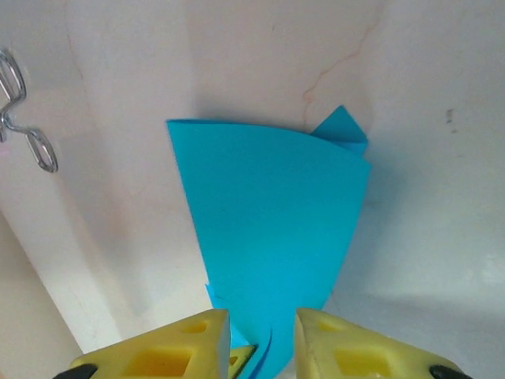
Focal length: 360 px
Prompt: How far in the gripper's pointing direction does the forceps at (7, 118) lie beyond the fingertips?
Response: 289 millimetres

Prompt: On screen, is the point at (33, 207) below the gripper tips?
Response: no

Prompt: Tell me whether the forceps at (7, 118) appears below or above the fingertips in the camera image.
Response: above

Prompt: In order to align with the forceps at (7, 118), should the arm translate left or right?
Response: left

